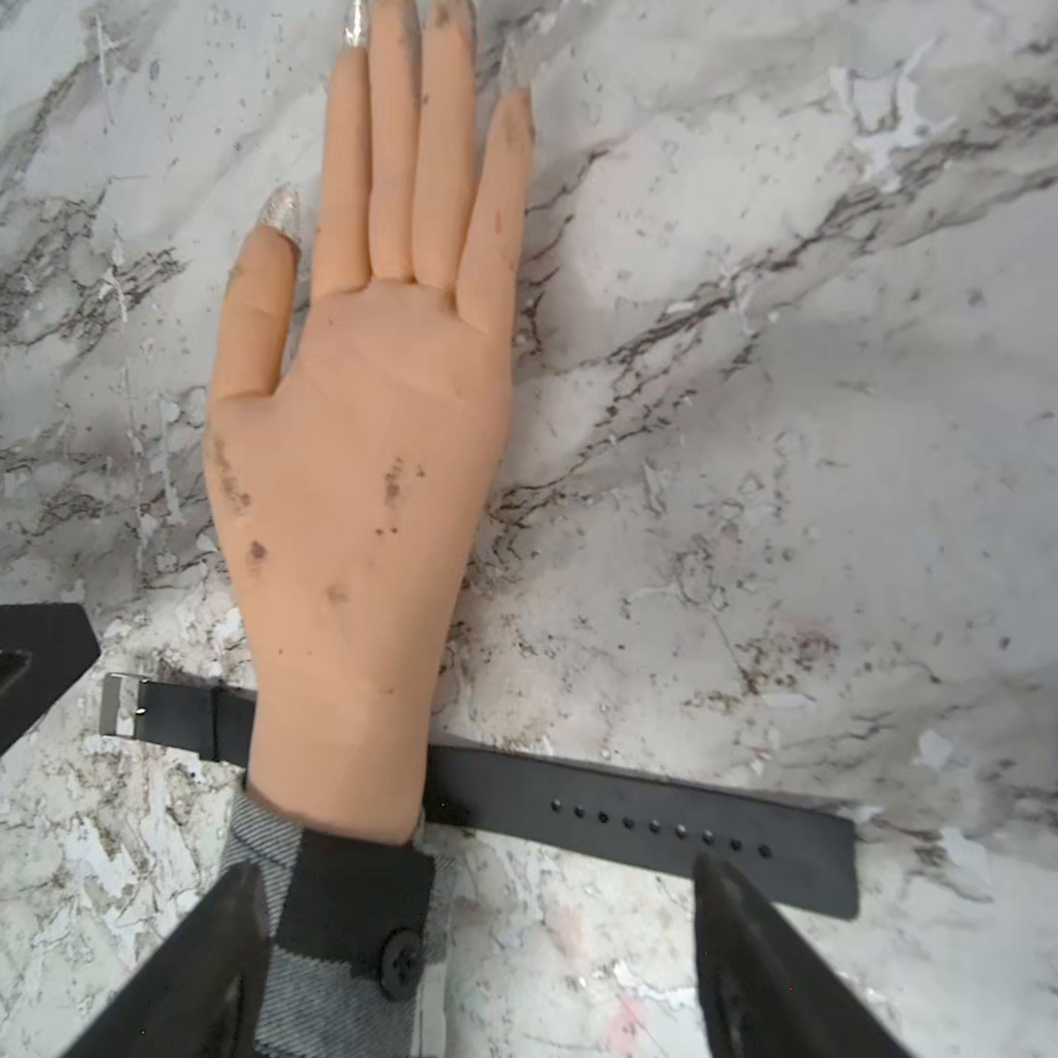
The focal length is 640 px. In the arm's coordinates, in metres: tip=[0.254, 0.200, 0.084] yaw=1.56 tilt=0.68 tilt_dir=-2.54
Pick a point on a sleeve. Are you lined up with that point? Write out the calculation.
Sleeve: at (359, 898)
Going straight down, the gripper lands at: (590, 778)
Gap right in the image ≈ -0.042 m
Gap up in the image ≈ -0.019 m
Image right, in the arm's axes = (cos(yaw), sin(yaw)) = (cos(1.56), sin(1.56)) = (0.011, 1.000)
Image up, in the arm's axes = (-sin(yaw), cos(yaw)) = (-1.000, 0.011)
Move = gap right × image right + gap up × image up = -0.042 × (0.011, 1.000) + (-0.019) × (-1.000, 0.011) = (0.019, -0.042) m
Goal = tip + move = (0.254, 0.200) + (0.019, -0.042) = (0.273, 0.158) m
Length of the move = √(0.019² + (-0.042)²) = 0.046 m
Lined up (within 0.02 m)? 0.046 ≥ 0.02, so no
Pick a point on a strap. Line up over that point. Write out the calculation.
Strap: at (619, 816)
Going straight down, the gripper lands at: (590, 778)
Gap right in the image ≈ 0.007 m
Gap up in the image ≈ -0.008 m
Image right, in the arm's axes = (cos(yaw), sin(yaw)) = (cos(1.56), sin(1.56)) = (0.011, 1.000)
Image up, in the arm's axes = (-sin(yaw), cos(yaw)) = (-1.000, 0.011)
Move = gap right × image right + gap up × image up = 0.007 × (0.011, 1.000) + (-0.008) × (-1.000, 0.011) = (0.008, 0.007) m
Goal = tip + move = (0.254, 0.200) + (0.008, 0.007) = (0.262, 0.207) m
Length of the move = √(0.008² + 0.007²) = 0.011 m
Lined up before the move (within 0.02 m)? 0.011 < 0.02, so yes
